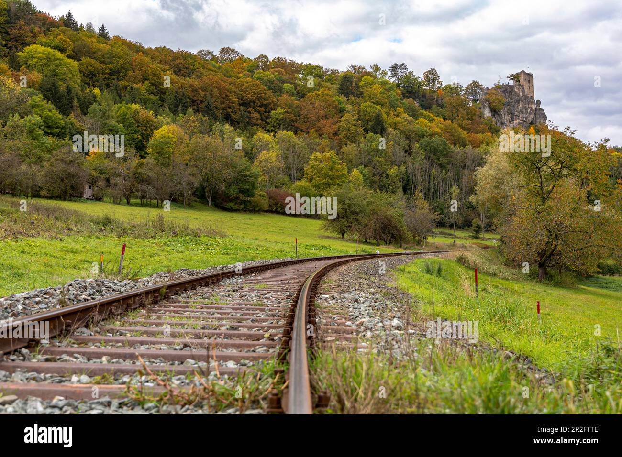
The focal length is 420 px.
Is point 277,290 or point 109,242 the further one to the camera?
point 109,242

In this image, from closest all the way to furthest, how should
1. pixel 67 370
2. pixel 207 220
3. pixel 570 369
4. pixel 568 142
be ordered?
pixel 67 370 → pixel 570 369 → pixel 568 142 → pixel 207 220

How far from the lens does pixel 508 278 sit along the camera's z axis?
28.6 meters

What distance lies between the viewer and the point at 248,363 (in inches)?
157

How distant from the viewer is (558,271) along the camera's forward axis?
33.2 m

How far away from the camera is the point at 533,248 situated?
99.0 ft

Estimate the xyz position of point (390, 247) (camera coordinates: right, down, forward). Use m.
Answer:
(8.86, 2.11, 46.72)

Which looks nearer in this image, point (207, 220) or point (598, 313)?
point (598, 313)

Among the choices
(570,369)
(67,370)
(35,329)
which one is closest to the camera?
(67,370)

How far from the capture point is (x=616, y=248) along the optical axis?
2956 cm

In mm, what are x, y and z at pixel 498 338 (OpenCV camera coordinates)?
(3419, 2013, 7625)

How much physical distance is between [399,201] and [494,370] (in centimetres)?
5635

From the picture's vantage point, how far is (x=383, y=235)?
160 ft

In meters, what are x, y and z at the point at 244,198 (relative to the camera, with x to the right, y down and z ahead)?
(-10.53, -4.72, 65.94)

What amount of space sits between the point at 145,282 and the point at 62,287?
94.0 inches

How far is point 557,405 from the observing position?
3.05m

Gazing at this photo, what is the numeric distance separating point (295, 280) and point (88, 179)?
157 feet

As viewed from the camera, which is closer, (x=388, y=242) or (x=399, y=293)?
(x=399, y=293)

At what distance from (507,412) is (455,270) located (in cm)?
2409

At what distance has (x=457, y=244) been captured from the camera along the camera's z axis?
58531mm

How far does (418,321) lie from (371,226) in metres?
39.6

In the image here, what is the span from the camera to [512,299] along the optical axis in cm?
1683

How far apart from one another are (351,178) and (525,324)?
225ft
